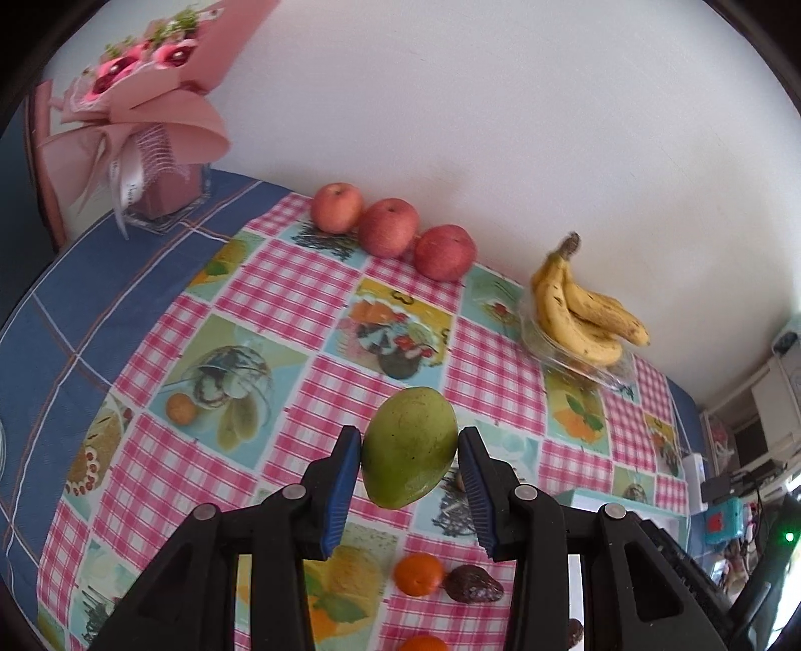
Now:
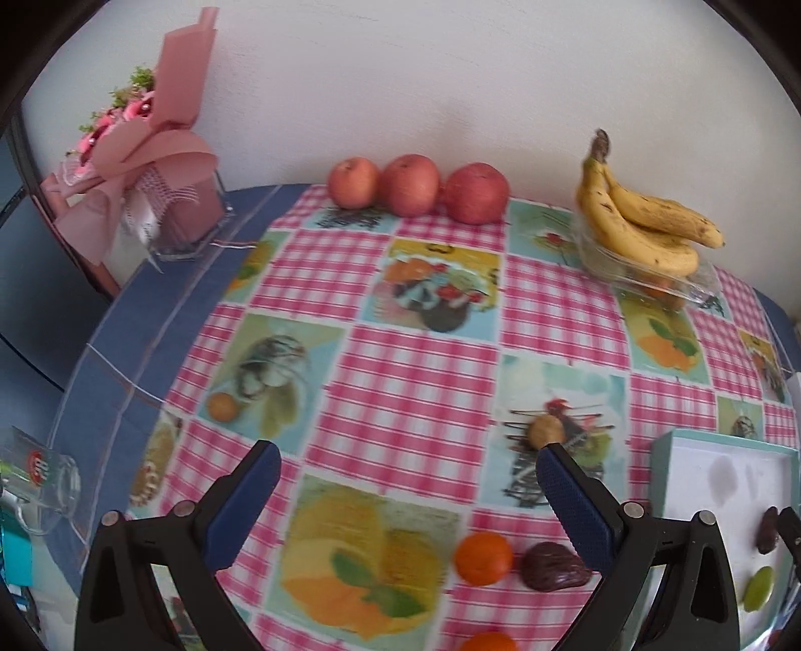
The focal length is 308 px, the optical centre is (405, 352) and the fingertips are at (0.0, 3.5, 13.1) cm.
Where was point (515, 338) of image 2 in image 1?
[455, 395]
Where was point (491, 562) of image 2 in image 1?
[429, 576]
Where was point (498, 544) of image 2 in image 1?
[433, 562]
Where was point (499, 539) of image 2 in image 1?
[433, 558]
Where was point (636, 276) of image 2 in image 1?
[563, 359]
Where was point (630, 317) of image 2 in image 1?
[551, 392]
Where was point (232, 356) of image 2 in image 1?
[191, 355]
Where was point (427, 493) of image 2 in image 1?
[371, 517]
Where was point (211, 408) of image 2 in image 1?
[169, 407]
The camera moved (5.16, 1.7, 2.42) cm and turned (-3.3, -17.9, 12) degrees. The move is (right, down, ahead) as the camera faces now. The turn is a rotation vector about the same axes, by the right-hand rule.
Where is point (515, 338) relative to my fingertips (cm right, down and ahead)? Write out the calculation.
Match in image 1: (455, 395)
Lens distortion: too large to triangulate
Depth by eye ≈ 24.2 cm
Right of the camera ≈ 9.1 cm
Down from the camera ≈ -1.2 cm
Offset = (right, down, depth) − fingertips = (9.1, -1.2, 24.2) − (0.0, 3.5, 13.1) = (9.1, -4.7, 11.1) cm
Would closing now pinch that exact spot? no
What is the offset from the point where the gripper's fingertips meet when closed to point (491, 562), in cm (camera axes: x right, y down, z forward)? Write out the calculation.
Match in image 1: (429, 576)
Lens distortion: large, but it mostly cancels out here
Corrected for the turn = (429, 576) rotated by (3.3, 17.9, -12) degrees = (577, 550)
Disparity in x = 577 − 491 = 86 px
Pixels from centre = 577 − 405 = 172 px
Depth = (focal length × move right − pixels from centre × move ahead) ÷ disparity = (308 × 5.16 − 172 × 2.42) ÷ 86 = (1589.28 − 416.24) ÷ 86 = 1173.04 ÷ 86 = 13.6 cm
Right of the camera ≈ 4.7 cm
Down from the camera ≈ 11.5 cm
Offset = (right, down, depth) − fingertips = (4.7, 11.5, 13.6) − (0.0, 3.5, 13.1) = (4.7, 8.0, 0.5) cm
Would closing now pinch that exact spot? no
